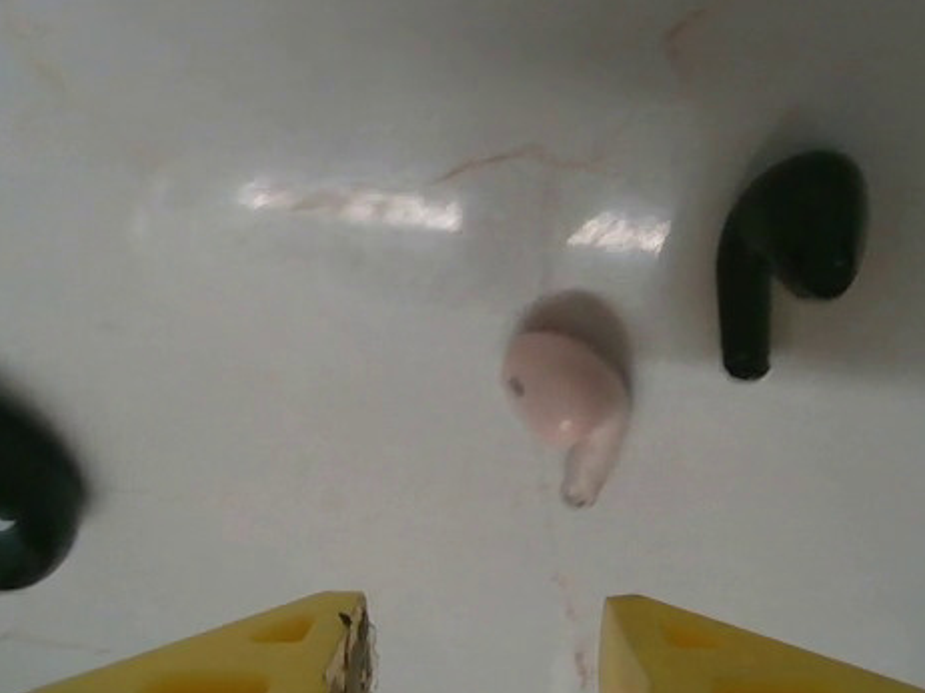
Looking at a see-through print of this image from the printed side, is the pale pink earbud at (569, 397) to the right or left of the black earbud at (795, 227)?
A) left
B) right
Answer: A) left
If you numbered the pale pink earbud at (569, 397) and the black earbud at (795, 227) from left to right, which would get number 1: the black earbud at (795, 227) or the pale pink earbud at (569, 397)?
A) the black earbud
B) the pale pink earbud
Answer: B) the pale pink earbud
